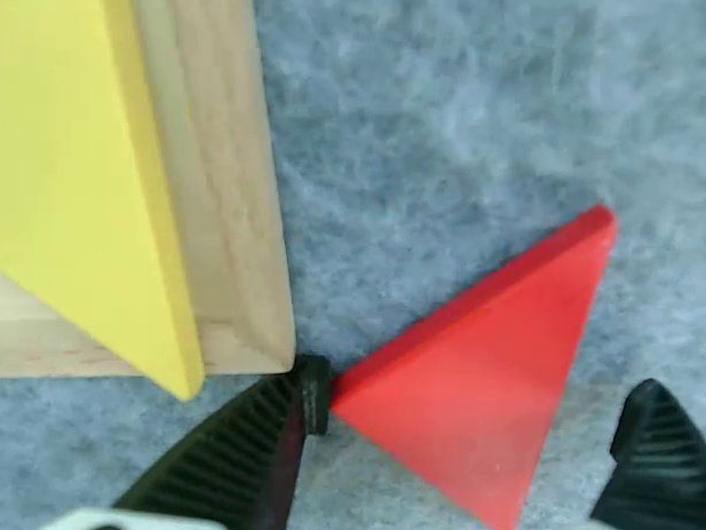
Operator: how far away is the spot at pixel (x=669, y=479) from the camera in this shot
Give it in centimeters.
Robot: Roughly 8.0 cm.
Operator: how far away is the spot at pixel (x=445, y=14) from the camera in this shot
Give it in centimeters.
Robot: Roughly 7.7 cm.
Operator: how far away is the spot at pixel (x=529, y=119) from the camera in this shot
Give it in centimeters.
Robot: Roughly 8.5 cm.
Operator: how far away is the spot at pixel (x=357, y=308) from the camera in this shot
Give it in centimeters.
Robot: Roughly 10.6 cm.
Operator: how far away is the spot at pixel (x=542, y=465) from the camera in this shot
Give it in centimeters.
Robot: Roughly 13.2 cm.
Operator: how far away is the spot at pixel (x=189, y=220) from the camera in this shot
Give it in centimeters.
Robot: Roughly 9.3 cm.
